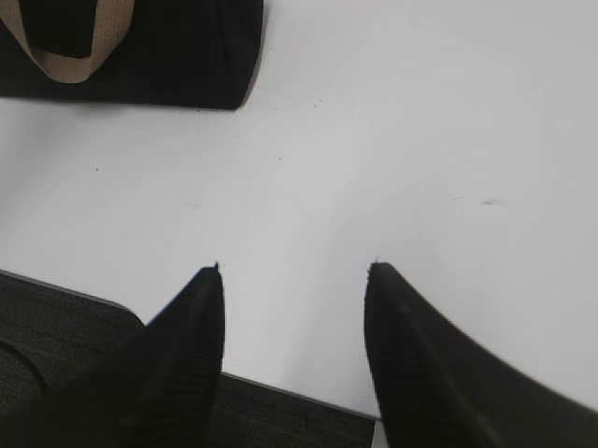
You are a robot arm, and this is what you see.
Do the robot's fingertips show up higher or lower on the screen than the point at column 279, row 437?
Higher

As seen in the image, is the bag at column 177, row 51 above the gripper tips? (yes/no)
Yes

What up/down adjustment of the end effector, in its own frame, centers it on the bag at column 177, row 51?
3.4 cm up

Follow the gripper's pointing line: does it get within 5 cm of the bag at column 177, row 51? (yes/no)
No

